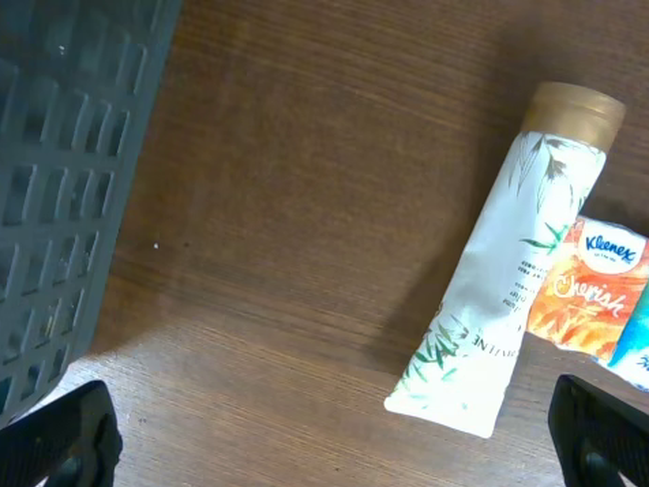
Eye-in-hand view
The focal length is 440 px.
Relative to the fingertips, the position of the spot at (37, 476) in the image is lower.
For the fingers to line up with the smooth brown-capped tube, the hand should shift 12.6 cm to the right.
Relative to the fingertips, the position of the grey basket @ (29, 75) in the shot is higher.
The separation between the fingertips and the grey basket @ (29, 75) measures 17.4 cm.
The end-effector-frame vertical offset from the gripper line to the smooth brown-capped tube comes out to 3.3 cm up.
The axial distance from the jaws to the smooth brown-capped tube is 16.7 cm.
